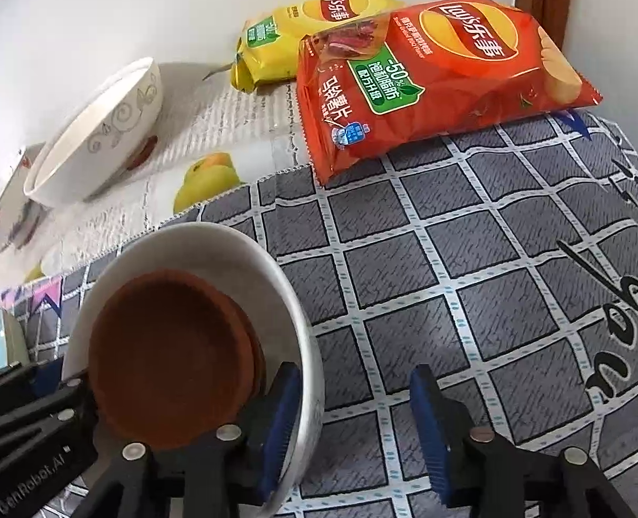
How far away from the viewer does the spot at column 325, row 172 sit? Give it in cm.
Approximately 16.9 cm.

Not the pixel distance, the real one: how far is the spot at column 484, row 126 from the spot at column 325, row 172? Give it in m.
Looks like 0.103 m.

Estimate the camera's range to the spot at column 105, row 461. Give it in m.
Somewhere near 0.095 m.

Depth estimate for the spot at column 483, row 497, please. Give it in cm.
It's roughly 4.4 cm from the lens.

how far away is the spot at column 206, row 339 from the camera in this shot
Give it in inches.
The depth is 4.8 in.

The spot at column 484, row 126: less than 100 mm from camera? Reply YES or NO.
NO.

